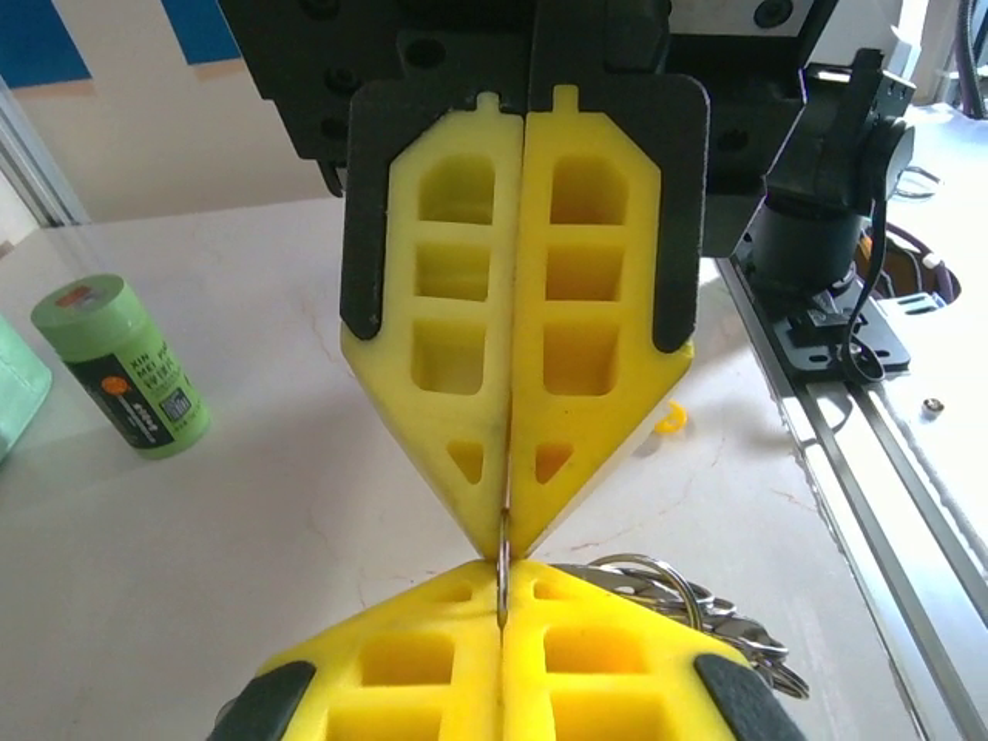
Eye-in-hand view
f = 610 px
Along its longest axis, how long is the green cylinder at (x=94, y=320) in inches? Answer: 4.5 inches.
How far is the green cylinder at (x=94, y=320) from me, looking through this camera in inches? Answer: 12.5 inches.
